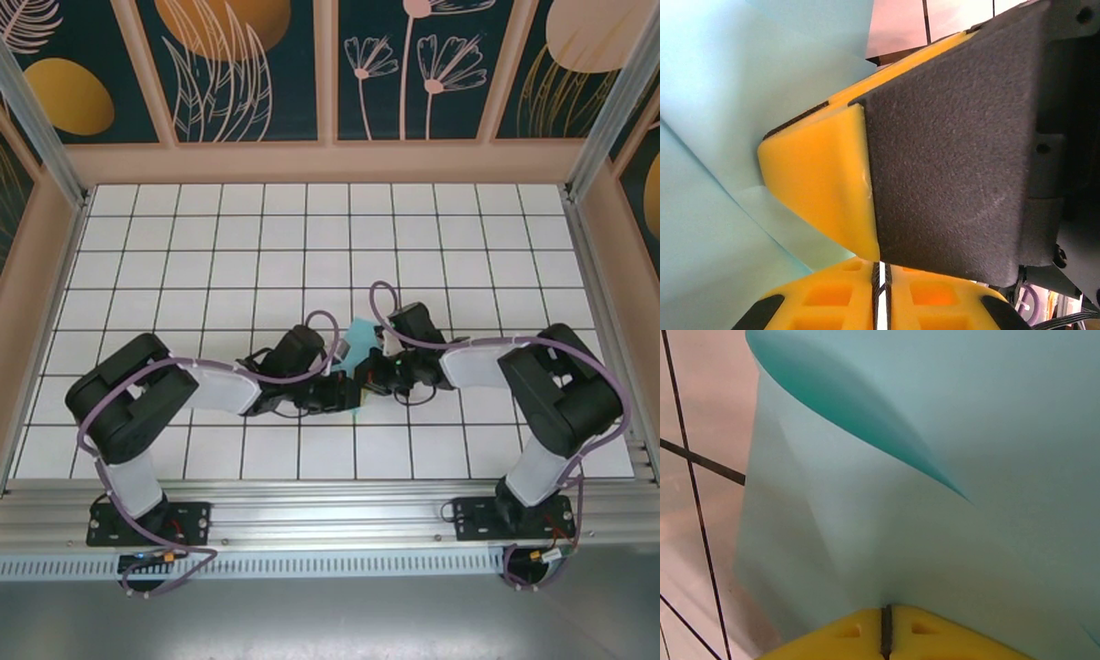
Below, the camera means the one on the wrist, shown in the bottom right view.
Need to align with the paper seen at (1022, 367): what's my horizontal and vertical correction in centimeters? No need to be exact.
2 centimeters right and 6 centimeters up.
